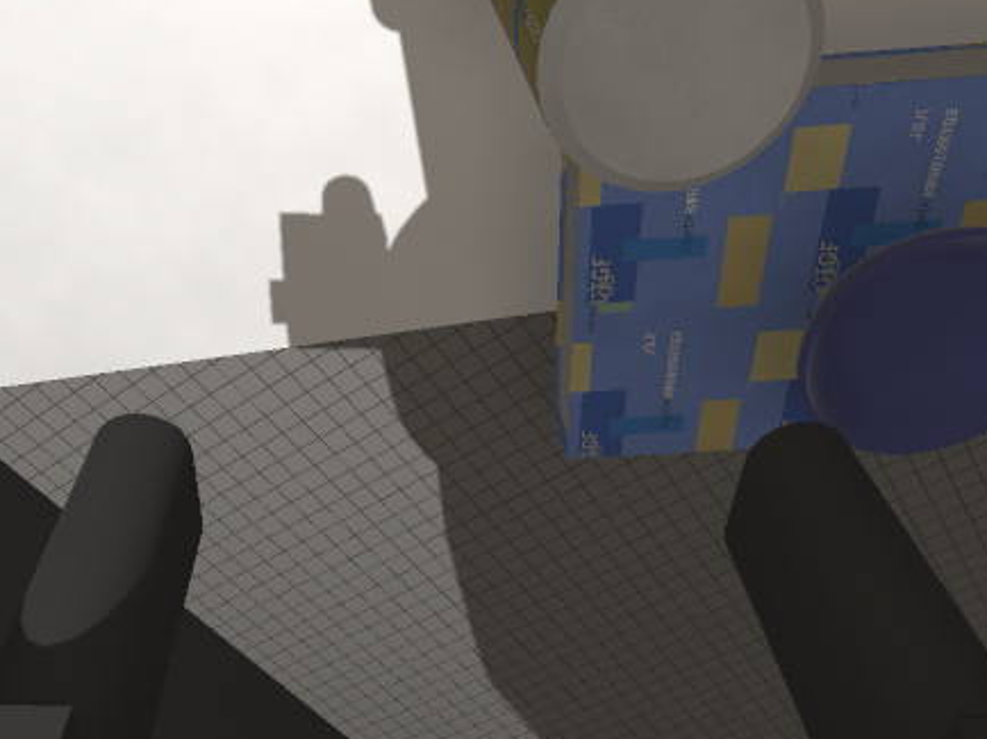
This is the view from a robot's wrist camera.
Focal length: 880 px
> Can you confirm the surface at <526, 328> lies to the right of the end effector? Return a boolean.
true
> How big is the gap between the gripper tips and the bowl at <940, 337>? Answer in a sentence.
The gap from the gripper tips to the bowl is around 27.6 cm.
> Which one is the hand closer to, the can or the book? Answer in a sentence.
Weighing the can against the book, the one closer to the hand is the can.
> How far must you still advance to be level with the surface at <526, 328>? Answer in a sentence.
For the fingertips to be even with the surface at <526, 328>, the arm must advance 21.7 cm.
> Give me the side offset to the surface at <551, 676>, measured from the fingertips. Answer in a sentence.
Taken left-right from the claw, the surface at <551, 676> is located 7.9 cm right.
